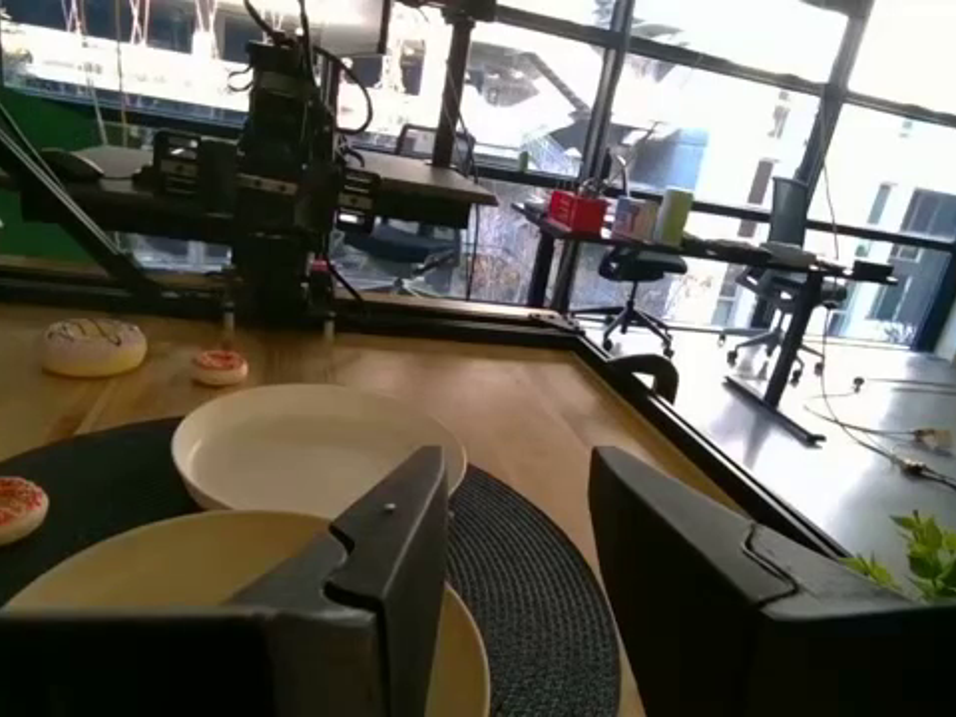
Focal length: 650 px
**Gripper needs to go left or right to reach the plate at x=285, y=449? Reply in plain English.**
Confirmed: left.

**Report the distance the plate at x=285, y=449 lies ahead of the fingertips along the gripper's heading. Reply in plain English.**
32.1 cm or so.

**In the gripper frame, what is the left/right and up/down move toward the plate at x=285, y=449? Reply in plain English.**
Move the gripper 14.4 cm to the left and 17.0 cm down.

